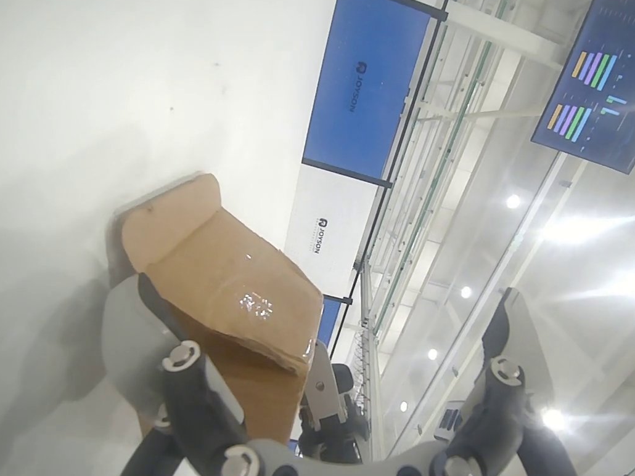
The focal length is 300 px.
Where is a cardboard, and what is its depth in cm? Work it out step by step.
Position in the image: (193, 244)
Edges: (165, 193), (303, 389)
Size in pixels = sqrt((303 - 165)^2 + (389 - 193)^2) = 240 px
True size: about 10.2 cm
Depth = focal length * true size / size in pixels = 300 * 10.2 / 240 = 12.8 cm
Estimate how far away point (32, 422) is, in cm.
8.0
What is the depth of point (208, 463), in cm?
6.6
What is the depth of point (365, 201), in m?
3.173
